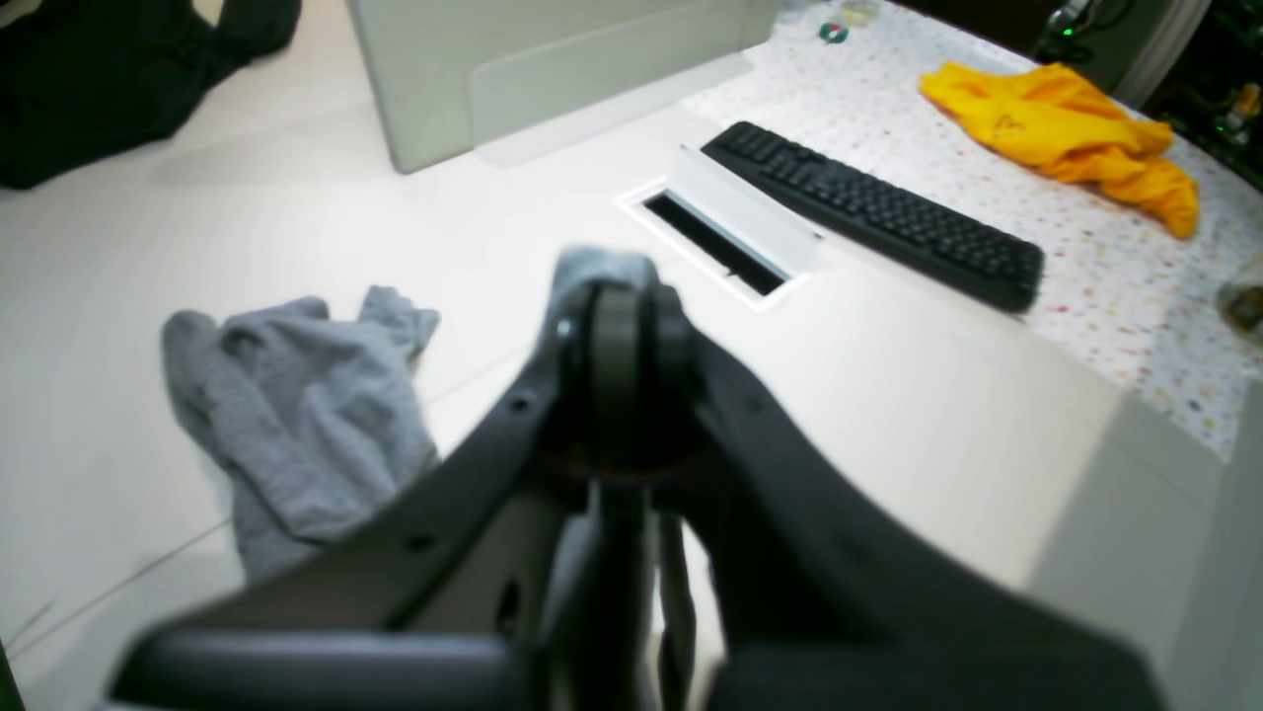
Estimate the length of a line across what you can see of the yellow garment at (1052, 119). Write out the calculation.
Real size ≈ 39.9 cm
Edge pixels: (943, 65), (1198, 193)
Apparent size = √((1198 - 943)² + (193 - 65)²) = 285 px
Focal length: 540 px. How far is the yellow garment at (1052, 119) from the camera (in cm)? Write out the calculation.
Depth = focal length · real size / apparent size = 540 · 39.9 / 285 = 75.6 cm
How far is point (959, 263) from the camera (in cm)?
60.9
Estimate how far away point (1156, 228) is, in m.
0.74
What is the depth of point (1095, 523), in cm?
45.2
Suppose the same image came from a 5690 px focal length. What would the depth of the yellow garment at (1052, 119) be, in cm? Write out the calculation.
Depth = focal length · real size / apparent size = 5690 · 39.9 / 285 = 796.6 cm
